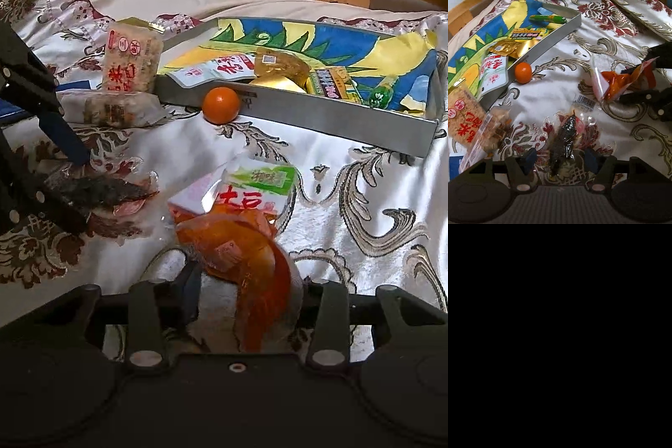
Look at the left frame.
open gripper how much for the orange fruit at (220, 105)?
3 cm
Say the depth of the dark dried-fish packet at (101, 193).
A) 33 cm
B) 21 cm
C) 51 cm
B)
